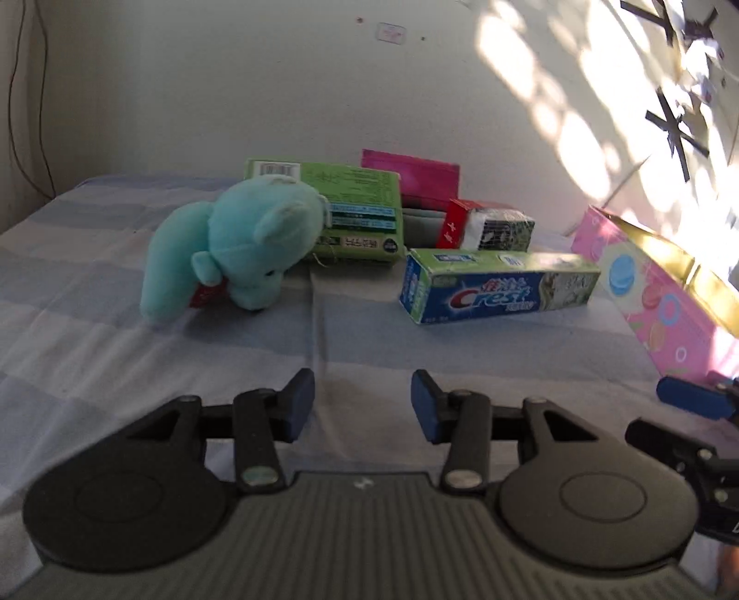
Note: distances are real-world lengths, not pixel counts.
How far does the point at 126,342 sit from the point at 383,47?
16.15 inches

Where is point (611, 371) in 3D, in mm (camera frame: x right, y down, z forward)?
(193, 56, 210)

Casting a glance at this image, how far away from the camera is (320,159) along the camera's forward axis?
428 millimetres

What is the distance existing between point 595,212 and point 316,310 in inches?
15.97

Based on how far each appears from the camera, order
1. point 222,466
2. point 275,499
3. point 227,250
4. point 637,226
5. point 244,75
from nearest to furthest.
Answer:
1. point 275,499
2. point 222,466
3. point 227,250
4. point 244,75
5. point 637,226

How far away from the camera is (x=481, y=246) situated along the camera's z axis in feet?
0.939

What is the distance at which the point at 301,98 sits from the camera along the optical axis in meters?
0.378

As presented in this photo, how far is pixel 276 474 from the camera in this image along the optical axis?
0.062 m

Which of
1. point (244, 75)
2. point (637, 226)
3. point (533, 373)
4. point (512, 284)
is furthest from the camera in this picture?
point (637, 226)

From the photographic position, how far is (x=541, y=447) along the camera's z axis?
6.5 centimetres

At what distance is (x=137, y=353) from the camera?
160 mm

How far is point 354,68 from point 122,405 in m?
0.419

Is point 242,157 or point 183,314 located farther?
point 242,157

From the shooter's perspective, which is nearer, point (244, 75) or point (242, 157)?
point (244, 75)

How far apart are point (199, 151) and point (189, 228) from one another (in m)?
0.314

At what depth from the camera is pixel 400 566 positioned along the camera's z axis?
4.0 centimetres

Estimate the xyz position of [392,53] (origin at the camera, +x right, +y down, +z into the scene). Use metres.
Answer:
(0.038, -0.302, 0.345)

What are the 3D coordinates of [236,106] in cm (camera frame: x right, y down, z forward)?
(-16.5, -25.2, 37.8)

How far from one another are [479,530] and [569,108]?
529 mm

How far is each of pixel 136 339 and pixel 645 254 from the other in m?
0.444

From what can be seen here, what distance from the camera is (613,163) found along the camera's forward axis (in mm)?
412

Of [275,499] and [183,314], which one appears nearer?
[275,499]

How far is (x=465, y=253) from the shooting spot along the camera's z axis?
0.241m
